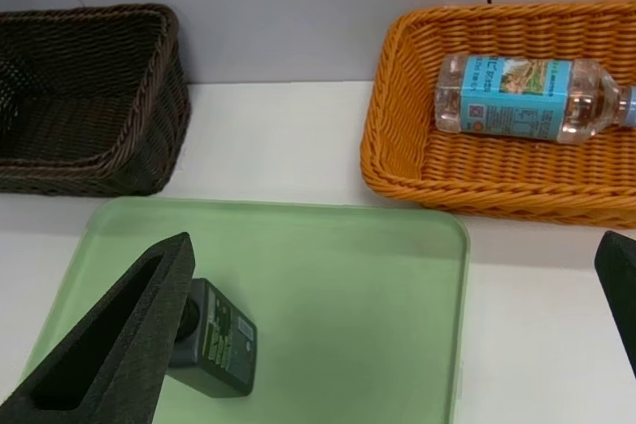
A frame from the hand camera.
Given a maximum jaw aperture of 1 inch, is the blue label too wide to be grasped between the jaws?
yes
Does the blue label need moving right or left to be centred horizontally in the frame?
left
